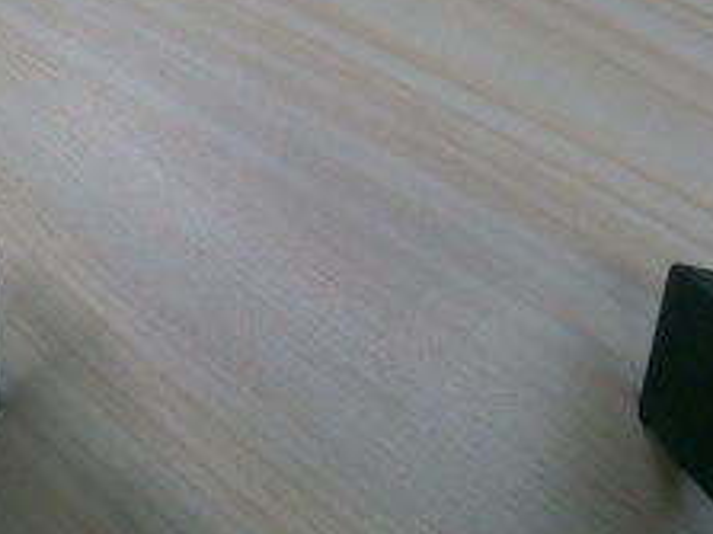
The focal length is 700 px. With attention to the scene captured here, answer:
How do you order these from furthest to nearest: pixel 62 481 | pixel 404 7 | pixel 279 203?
pixel 404 7 → pixel 279 203 → pixel 62 481

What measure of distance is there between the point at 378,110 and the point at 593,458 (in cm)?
6.4

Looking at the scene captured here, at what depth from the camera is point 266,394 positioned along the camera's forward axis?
0.100 meters

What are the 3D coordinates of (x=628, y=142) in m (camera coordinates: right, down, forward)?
(0.046, -0.022, 0.127)

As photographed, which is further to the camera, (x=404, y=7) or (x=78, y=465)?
(x=404, y=7)

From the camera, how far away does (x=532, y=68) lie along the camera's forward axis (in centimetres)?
13.2

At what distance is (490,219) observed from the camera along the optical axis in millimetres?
117

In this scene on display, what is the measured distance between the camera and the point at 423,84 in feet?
0.417

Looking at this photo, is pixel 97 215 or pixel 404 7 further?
pixel 404 7

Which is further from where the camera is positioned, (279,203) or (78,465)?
(279,203)

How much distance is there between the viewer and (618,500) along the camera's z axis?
10.2 cm

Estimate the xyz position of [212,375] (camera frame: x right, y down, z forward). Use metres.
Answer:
(-0.021, 0.016, 0.100)

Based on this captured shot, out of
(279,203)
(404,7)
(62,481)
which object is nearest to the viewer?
(62,481)

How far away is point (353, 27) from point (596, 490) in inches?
3.44

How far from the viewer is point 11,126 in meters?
0.112

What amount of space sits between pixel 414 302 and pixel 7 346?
0.062m

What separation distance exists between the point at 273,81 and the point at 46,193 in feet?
0.146

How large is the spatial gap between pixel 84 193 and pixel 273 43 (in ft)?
0.148

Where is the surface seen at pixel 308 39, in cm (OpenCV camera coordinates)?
(-0.9, -4.3, 12.8)

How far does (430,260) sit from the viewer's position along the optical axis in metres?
0.113

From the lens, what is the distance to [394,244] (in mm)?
113

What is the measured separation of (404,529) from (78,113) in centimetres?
8.5

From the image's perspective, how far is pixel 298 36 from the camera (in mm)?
128
